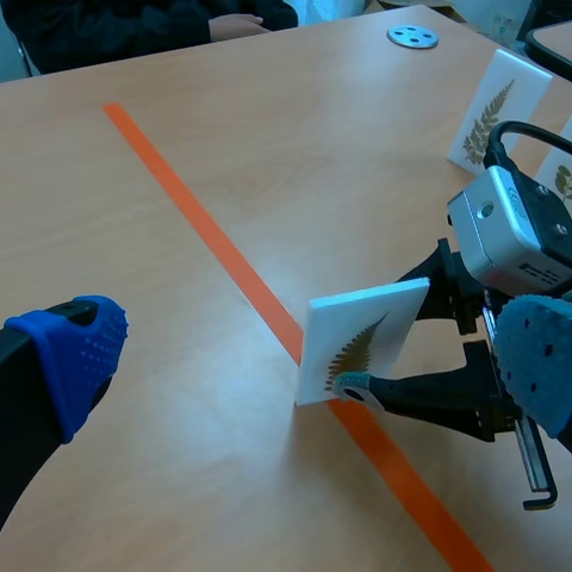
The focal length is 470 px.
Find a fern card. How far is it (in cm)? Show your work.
Position in the image: (513, 86)
Edges: (471, 170), (525, 62)
Size in pixels = √((525 − 471)² + (170 − 62)²) = 121 px
Real size ≈ 11.0 cm
Depth = focal length × real size ÷ size in pixels = 470 × 11.0 ÷ 121 = 42.7 cm
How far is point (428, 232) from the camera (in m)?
0.425
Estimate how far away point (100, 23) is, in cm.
74.4
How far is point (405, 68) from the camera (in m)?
0.624
